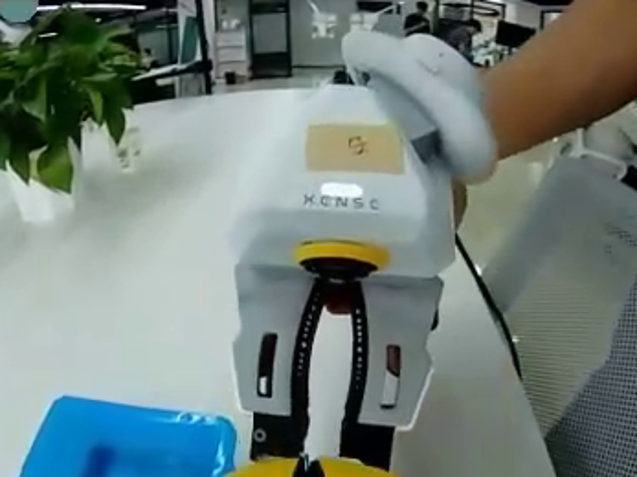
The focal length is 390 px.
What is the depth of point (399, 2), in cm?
471.9
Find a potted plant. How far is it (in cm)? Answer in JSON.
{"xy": [13, 122], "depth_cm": 38.6}
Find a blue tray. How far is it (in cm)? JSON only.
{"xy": [107, 466], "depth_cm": 21.6}
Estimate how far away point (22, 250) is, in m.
0.47
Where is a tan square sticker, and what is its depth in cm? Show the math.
Position in the image: (336, 145)
Opposite edges: (306, 145), (402, 150)
Size in the image = sqrt((402 - 306)^2 + (150 - 145)^2) = 96 px
Real size: about 2.5 cm
Distance from the camera = focal length * real size / size in the image = 390 * 2.5 / 96 = 10.2 cm
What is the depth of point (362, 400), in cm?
15.1
